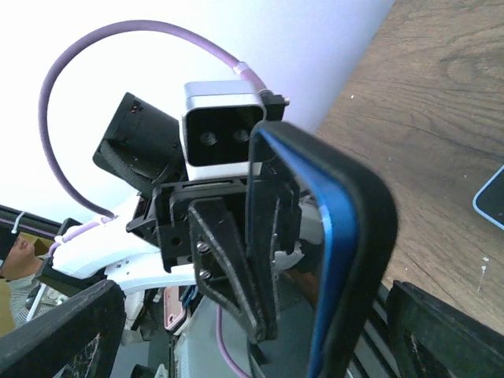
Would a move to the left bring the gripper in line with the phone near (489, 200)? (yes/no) no
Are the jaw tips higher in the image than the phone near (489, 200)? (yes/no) no
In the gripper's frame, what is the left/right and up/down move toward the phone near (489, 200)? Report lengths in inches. right: 8.8 inches, down: 2.4 inches
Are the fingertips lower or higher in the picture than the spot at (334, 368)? higher
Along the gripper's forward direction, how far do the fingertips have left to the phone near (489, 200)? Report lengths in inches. roughly 7.4 inches
